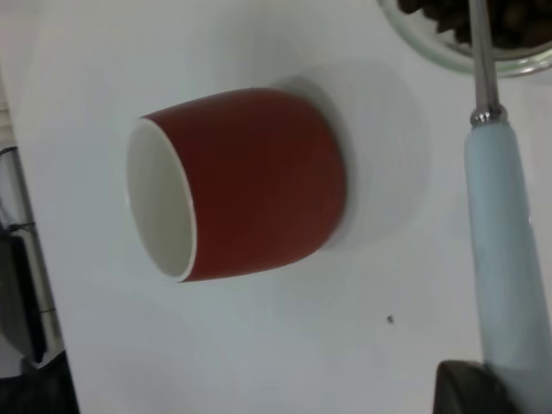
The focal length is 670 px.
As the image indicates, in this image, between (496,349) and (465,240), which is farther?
(465,240)

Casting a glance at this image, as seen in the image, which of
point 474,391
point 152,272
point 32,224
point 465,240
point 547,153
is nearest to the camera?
point 474,391

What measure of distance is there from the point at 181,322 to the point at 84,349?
0.340 meters

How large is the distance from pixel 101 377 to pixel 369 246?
0.564 metres

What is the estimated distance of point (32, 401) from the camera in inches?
90.36

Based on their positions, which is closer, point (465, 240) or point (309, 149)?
point (465, 240)

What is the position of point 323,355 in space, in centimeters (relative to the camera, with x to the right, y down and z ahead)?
(2.7, 8.6, 38.9)

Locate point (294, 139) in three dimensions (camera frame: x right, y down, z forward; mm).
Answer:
(9, -32, 315)

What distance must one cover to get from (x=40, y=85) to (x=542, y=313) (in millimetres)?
710

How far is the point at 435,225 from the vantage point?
0.967ft

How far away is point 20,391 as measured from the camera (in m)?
2.286

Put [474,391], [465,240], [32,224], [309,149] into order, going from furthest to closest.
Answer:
[32,224] > [309,149] > [465,240] > [474,391]

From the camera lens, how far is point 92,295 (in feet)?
2.488

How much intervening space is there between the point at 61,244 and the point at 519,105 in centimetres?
67.7

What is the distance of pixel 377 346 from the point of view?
0.346m

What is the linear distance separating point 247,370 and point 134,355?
23.9 cm

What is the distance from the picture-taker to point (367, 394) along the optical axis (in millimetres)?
362

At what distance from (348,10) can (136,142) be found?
0.118 metres

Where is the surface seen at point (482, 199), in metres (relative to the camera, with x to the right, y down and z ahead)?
(0.039, -0.001, 0.130)

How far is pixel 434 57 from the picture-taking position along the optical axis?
0.178 meters

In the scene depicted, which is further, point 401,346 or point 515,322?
point 401,346

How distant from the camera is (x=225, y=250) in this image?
302 millimetres

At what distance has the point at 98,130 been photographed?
61.9cm
